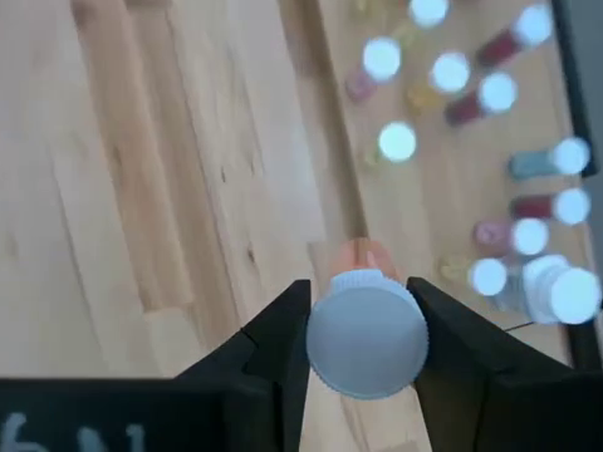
Between pixel (x=21, y=113) and pixel (x=564, y=204), the one lying at greater depth is pixel (x=21, y=113).
Of pixel (x=269, y=353) and pixel (x=167, y=333), the more remote from the camera is pixel (x=167, y=333).
Measured from the camera, the farther of pixel (x=285, y=325) and pixel (x=240, y=33) is pixel (x=240, y=33).
Measured point to point, pixel (x=21, y=113) and pixel (x=153, y=143) are 11 cm apart.
Pixel (x=153, y=143) lies at roughly 36 cm from the camera.
